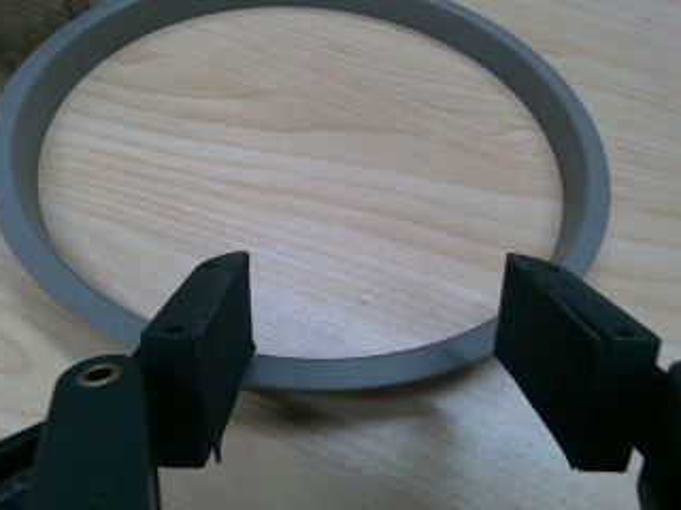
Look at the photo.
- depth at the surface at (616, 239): 161 mm.
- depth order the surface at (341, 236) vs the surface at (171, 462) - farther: The surface at (341, 236).
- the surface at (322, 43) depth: 213 mm.
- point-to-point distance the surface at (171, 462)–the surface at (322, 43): 195 mm.
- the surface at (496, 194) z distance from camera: 168 mm.
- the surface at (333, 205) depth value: 157 mm.
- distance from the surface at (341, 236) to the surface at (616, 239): 96 mm.
